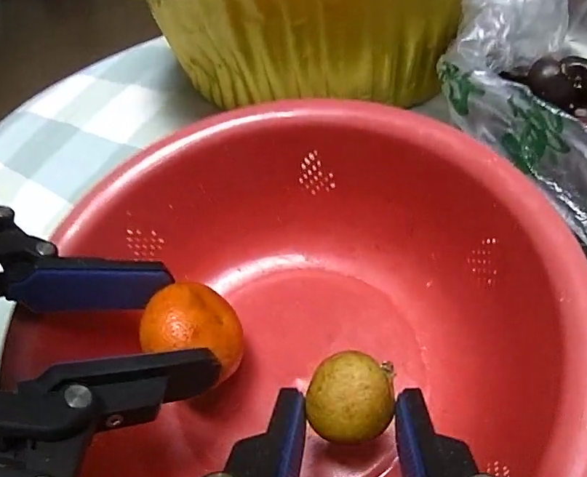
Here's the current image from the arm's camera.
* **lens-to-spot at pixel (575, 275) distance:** 12 cm
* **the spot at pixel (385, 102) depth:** 24 cm
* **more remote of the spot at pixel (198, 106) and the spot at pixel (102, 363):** the spot at pixel (198, 106)
